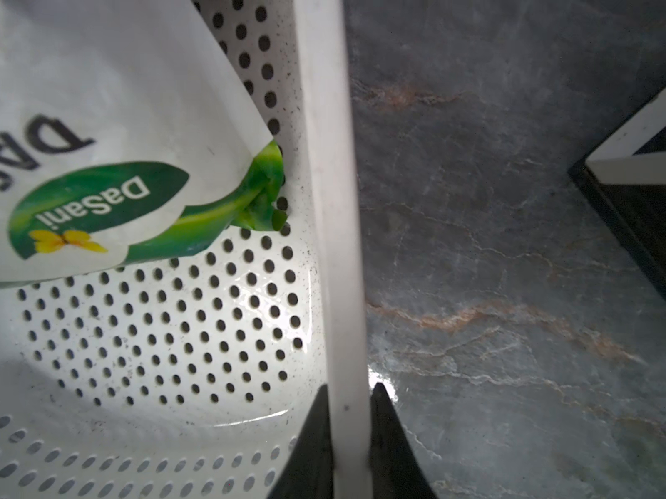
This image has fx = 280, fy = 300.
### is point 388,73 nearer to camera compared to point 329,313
no

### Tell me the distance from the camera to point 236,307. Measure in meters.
approx. 0.161 m

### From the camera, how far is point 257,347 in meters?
approx. 0.163 m

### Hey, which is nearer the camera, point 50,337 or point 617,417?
point 617,417

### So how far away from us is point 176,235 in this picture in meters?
approx. 0.110 m

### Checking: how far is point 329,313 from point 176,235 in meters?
approx. 0.077 m

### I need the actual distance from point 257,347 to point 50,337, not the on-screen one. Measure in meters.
approx. 0.137 m

